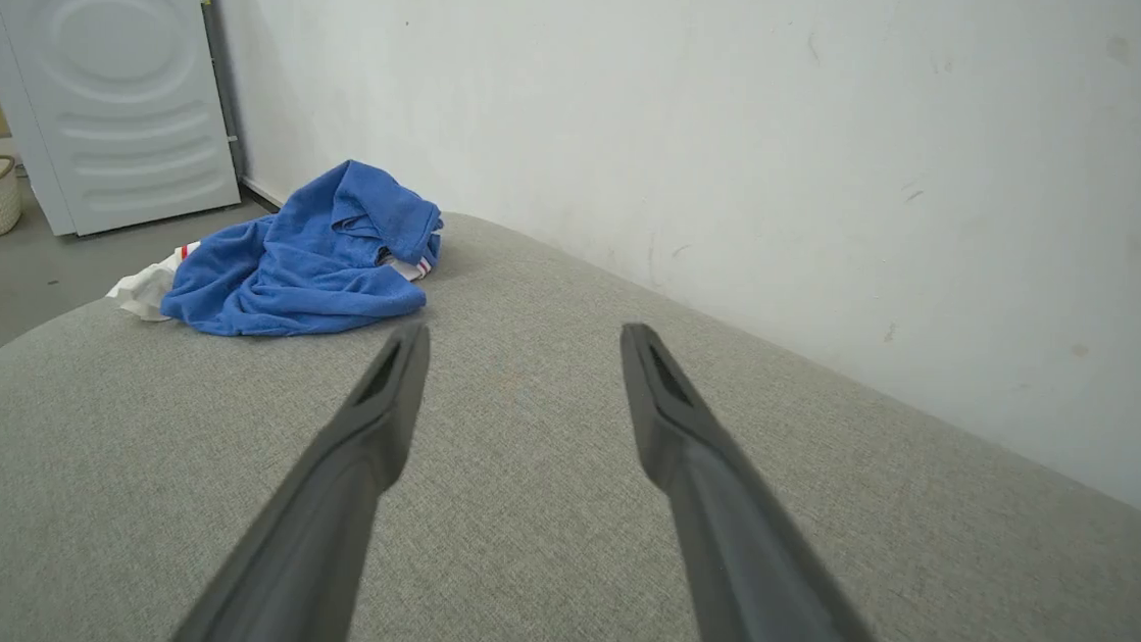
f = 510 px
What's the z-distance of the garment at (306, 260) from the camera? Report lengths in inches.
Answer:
16.4
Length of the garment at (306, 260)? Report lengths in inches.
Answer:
8.8
